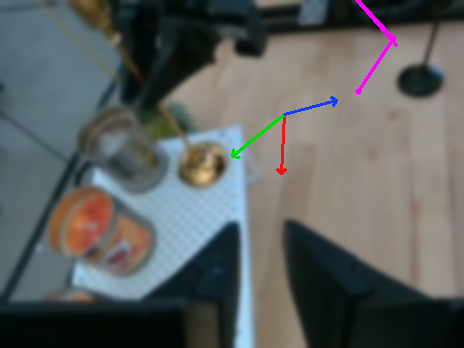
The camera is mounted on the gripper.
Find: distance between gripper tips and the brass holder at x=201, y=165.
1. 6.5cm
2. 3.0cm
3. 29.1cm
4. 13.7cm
3
